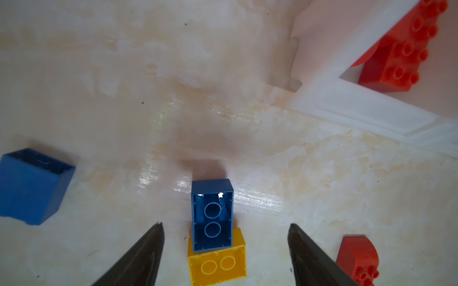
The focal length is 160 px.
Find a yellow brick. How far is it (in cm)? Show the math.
Position in the image: (215, 266)
Edges: (188, 264), (245, 252)
Apparent size = √((245 − 188)² + (264 − 252)²) = 58 px
Real size ≈ 4.7 cm
Depth = focal length × real size / apparent size = 160 × 4.7 / 58 = 13.0 cm
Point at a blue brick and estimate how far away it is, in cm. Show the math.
Position in the image: (212, 193)
Edges: (192, 216), (232, 214)
Apparent size = √((232 − 192)² + (216 − 214)²) = 40 px
Real size ≈ 3.1 cm
Depth = focal length × real size / apparent size = 160 × 3.1 / 40 = 12.4 cm
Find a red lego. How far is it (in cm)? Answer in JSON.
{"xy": [358, 256], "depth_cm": 17.0}
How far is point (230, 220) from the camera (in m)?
0.126
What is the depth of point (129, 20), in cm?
10.8
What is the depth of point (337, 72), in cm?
8.4
